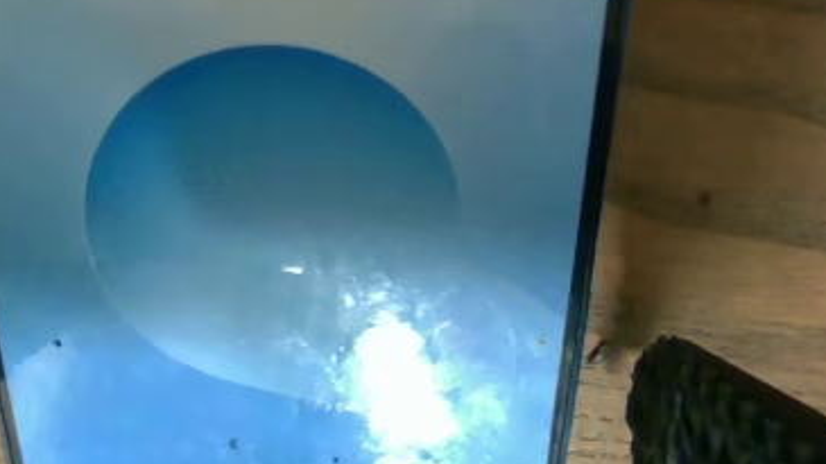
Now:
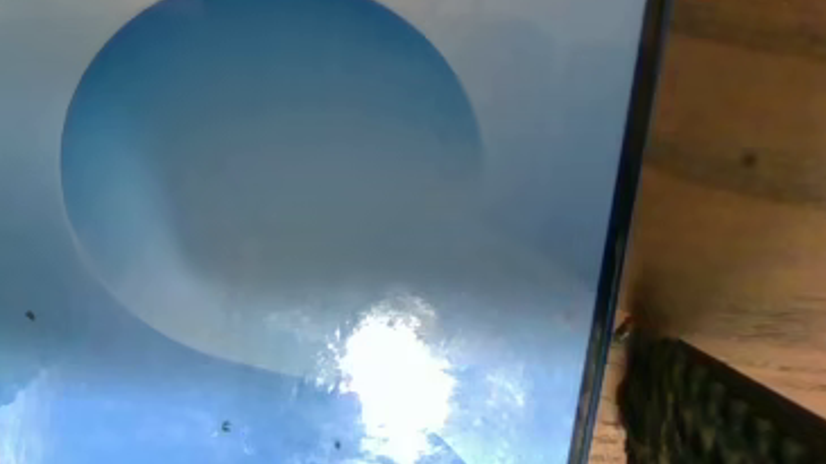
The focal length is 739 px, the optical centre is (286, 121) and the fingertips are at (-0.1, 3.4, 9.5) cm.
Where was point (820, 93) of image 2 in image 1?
[766, 139]
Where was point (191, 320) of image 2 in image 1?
[198, 345]
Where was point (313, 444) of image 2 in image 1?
[313, 460]
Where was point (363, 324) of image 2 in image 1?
[356, 349]
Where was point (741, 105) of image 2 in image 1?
[695, 149]
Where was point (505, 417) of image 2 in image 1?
[487, 434]
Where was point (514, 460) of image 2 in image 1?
out of view
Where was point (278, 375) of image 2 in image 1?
[280, 396]
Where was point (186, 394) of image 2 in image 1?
[195, 415]
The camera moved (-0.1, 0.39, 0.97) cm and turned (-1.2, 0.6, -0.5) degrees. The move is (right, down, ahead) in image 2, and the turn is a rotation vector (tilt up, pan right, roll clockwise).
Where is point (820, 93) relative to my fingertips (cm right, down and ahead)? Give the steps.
In image 1: (766, 139)
Lens distortion: small
Without the rotation = (766, 139) rotated by (1.2, -0.6, 0.5) degrees = (755, 128)
Shift in x = 755 - 820 = -65 px
Pixels from centre = 755 - 286 = 469 px
Depth = (focal length * move right - pixels from centre * move ahead) / shift = (739 * (-0.1) - 469 * 0.97) / (-65) = (-73.9 - 454.93) / (-65) = -528.83 / (-65) = 8.1 cm
Right of the camera = (x - centre x) * depth / focal length = (820 - 286) * 8.1 / 739 = 5.9 cm
Down from the camera = (y - centre y) * depth / focal length = (93 - 121) * 8.1 / 739 = -0.3 cm
From the fingertips = (right, down, depth) - fingertips = (5.9, -0.3, 8.1) - (-0.1, 3.4, 9.5) = (6.0, -3.7, -1.4) cm
Between the fingers? no
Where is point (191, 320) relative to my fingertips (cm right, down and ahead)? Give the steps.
In image 1: (198, 345)
Lens distortion: small
Without the rotation = (198, 345) rotated by (1.2, -0.6, 0.5) degrees = (189, 328)
Shift in y = 328 - 320 = 8 px, too small to triangulate
Depth: about 8.2 cm
Right of the camera = (x - centre x) * depth / focal length = (191 - 286) * 8.2 / 739 = -1.1 cm
Down from the camera = (y - centre y) * depth / focal length = (320 - 121) * 8.2 / 739 = 2.2 cm
From the fingertips = (right, down, depth) - fingertips = (-1.1, 2.2, 8.2) - (-0.1, 3.4, 9.5) = (-1.0, -1.2, -1.3) cm
Between the fingers? maybe
